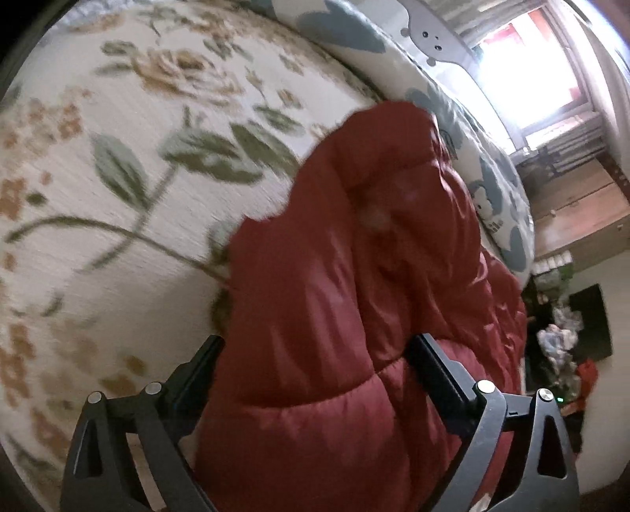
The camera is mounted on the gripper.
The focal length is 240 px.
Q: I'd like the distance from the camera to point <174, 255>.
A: About 11.8 centimetres.
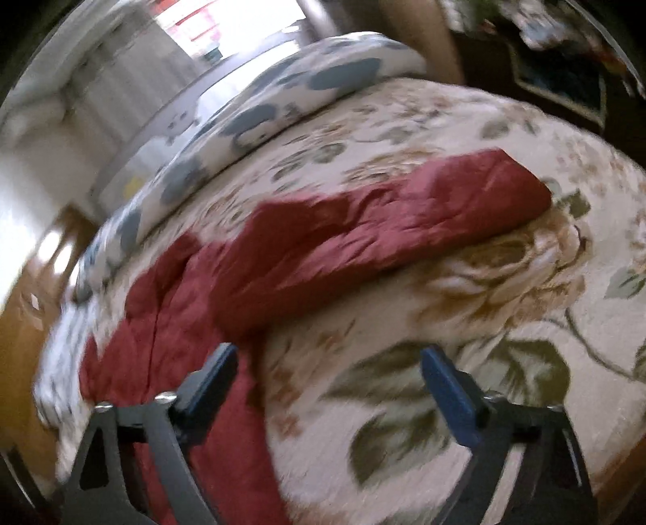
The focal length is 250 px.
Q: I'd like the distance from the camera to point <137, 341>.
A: About 34.8 centimetres.
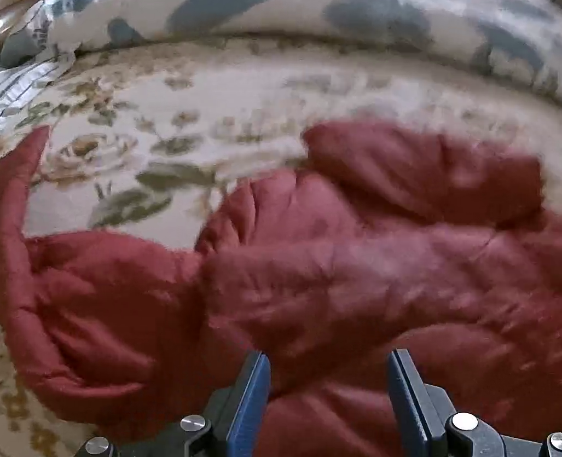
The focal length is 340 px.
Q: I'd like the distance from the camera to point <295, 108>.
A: About 42.1 centimetres.
